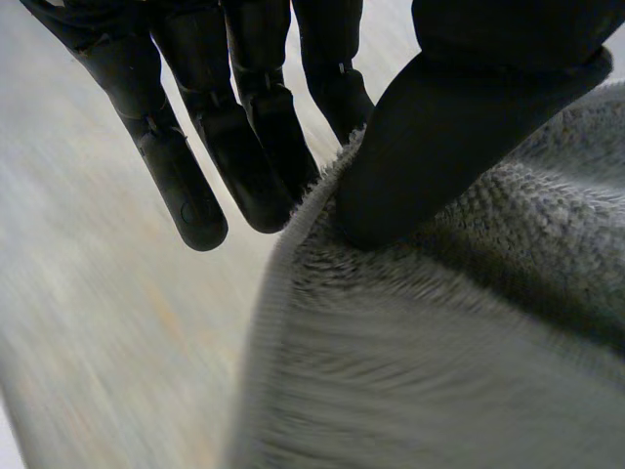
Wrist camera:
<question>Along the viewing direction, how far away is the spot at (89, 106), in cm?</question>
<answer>69.3 centimetres</answer>
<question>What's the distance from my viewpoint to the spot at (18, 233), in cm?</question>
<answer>59.7 centimetres</answer>
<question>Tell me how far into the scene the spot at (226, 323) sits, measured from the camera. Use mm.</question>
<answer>526 millimetres</answer>
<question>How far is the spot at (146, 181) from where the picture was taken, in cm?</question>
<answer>62.5 centimetres</answer>
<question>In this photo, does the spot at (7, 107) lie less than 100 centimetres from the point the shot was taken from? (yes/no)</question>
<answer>yes</answer>
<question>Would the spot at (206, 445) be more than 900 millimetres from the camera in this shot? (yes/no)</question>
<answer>no</answer>
